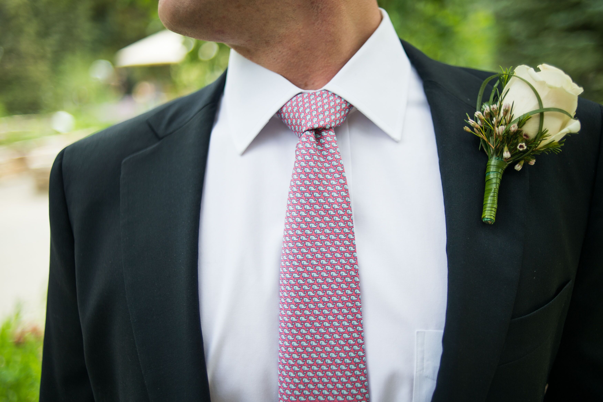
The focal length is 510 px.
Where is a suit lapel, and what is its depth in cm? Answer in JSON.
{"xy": [470, 239], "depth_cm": 35.3}
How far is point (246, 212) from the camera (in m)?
0.388
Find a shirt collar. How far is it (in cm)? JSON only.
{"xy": [350, 83], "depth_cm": 40.4}
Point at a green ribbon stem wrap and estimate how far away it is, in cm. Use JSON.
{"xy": [492, 188], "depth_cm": 35.8}
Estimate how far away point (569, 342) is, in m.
0.431
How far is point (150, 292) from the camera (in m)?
0.372
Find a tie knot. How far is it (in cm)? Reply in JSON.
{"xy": [314, 111], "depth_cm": 39.4}
